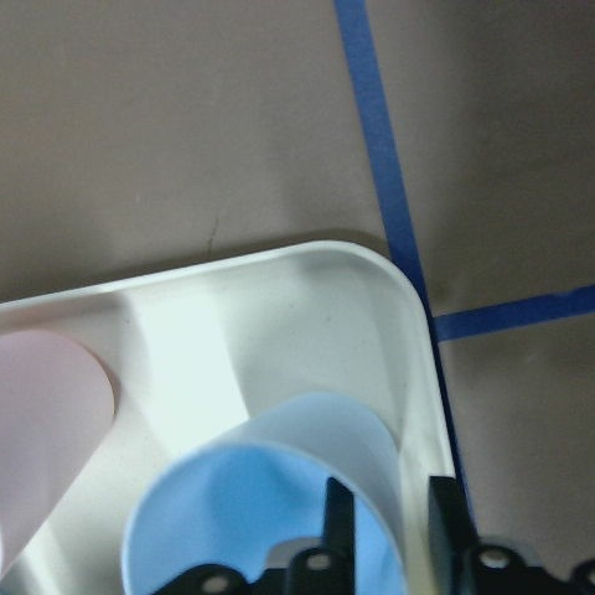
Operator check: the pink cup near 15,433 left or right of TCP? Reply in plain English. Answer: To bring the tool in line with the pink cup near 15,433, nudge it left.
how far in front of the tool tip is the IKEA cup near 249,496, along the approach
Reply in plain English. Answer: Ignoring sideways offset, the IKEA cup near 249,496 is ahead of the fingertips along the gripper's pointing direction by 38 mm.
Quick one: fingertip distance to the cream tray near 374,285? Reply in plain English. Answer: The distance from the fingertips to the cream tray near 374,285 is 78 mm.
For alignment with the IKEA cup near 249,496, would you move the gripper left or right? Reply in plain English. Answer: The lateral correction needed for the IKEA cup near 249,496 is to the left.
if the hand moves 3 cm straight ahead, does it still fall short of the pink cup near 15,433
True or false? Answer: False.
